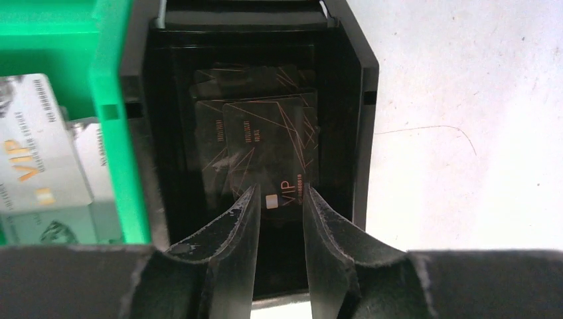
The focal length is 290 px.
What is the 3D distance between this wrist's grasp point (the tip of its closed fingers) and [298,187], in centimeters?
6.6

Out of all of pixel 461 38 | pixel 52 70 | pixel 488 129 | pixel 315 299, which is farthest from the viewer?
pixel 488 129

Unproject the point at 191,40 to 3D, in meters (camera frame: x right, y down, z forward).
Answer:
(-0.057, -0.073, 0.175)

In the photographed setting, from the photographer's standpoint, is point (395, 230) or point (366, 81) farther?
point (395, 230)

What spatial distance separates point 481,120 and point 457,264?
0.921ft

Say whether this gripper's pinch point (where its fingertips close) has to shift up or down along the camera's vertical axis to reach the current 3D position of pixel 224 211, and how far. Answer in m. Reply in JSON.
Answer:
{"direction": "down", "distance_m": 0.021}

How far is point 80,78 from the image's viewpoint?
0.180 metres

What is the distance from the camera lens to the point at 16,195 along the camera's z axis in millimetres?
182

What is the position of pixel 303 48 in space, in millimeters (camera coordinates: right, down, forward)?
(13, -77, 198)

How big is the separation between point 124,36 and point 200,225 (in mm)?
130

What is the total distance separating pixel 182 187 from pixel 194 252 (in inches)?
5.04

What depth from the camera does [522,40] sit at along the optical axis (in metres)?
0.241

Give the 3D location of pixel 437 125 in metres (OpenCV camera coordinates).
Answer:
(0.135, -0.030, 0.250)

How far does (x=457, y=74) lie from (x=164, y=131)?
0.769 feet

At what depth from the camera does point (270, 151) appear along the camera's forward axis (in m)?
0.203

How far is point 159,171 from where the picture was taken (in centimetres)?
13.8

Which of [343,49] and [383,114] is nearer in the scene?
[343,49]

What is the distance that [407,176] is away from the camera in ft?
0.853

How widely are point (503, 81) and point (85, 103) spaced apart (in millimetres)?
331

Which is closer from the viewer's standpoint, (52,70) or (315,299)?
(315,299)

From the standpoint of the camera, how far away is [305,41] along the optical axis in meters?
0.195

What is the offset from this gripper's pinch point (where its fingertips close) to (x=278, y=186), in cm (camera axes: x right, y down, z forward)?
(-0.2, 0.3, 6.2)

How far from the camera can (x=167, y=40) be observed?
166 mm

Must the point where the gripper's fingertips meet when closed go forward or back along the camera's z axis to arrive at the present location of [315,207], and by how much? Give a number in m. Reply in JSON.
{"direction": "back", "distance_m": 0.040}

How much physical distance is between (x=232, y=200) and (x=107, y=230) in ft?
0.300

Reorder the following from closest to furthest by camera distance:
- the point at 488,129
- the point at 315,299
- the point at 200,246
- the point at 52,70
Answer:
1. the point at 200,246
2. the point at 315,299
3. the point at 52,70
4. the point at 488,129

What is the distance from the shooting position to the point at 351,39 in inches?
5.89
